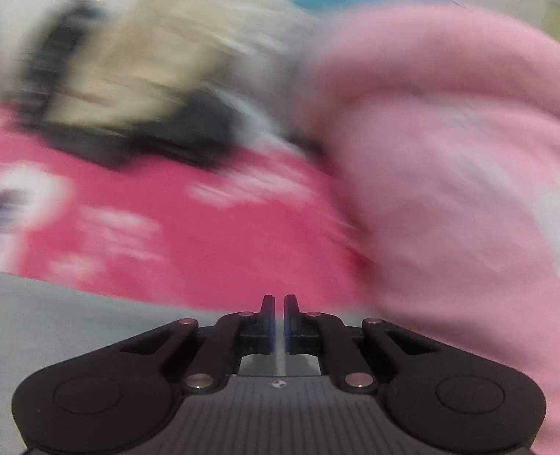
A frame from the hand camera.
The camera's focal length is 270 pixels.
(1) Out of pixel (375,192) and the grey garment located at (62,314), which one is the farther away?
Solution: That would be pixel (375,192).
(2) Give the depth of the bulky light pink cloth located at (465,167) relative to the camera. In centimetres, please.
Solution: I'd estimate 13.2 centimetres.
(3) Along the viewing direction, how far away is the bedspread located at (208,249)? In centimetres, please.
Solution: Around 21.9 centimetres.
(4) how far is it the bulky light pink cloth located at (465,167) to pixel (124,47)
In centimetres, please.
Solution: My estimate is 47.4 centimetres.
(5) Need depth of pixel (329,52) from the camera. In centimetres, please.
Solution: Somewhere near 24.1 centimetres.
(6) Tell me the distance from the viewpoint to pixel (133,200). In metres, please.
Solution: It's about 0.244 metres away.
